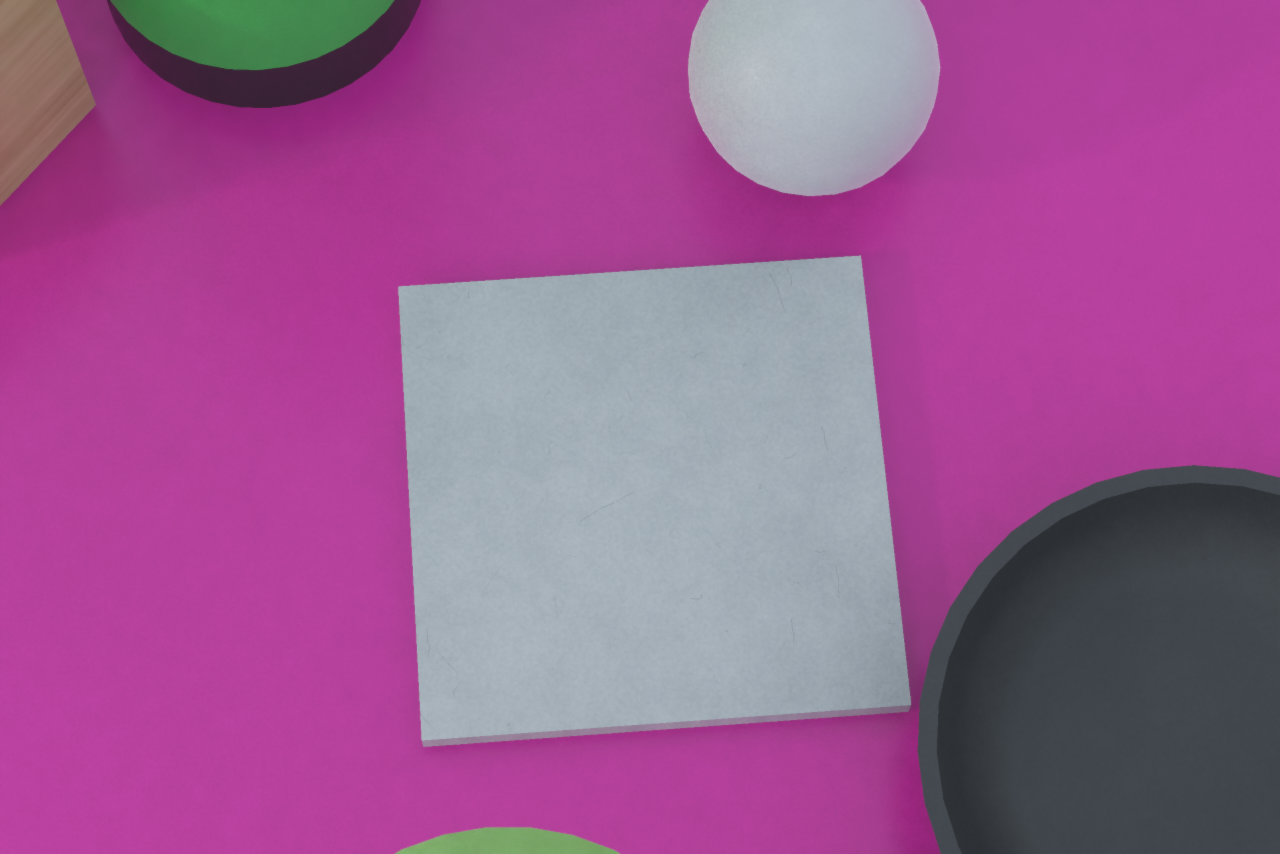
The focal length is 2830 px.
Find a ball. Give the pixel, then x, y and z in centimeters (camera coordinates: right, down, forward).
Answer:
[813, 88], at (2.8, -5.5, 46.1)

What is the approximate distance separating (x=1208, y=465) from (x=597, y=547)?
0.345ft

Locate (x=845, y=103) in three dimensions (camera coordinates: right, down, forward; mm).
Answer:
(34, -53, 462)

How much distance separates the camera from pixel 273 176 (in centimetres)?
49.8

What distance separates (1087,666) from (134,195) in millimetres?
184

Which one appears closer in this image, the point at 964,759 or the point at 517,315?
the point at 964,759

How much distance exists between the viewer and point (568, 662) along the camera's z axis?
1.521 feet

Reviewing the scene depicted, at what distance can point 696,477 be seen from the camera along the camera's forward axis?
1.558 ft

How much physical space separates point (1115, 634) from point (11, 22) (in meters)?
0.21

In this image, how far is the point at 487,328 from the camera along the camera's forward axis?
1.586 ft

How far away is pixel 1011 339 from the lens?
1.603 ft

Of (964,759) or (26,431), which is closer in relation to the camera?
(964,759)

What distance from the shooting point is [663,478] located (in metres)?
0.47

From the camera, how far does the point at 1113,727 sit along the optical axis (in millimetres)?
461

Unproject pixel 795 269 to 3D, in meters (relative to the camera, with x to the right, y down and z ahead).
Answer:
(0.027, -0.027, 0.488)

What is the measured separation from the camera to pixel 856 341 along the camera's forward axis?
19.03 inches

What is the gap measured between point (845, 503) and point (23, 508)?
13.8cm
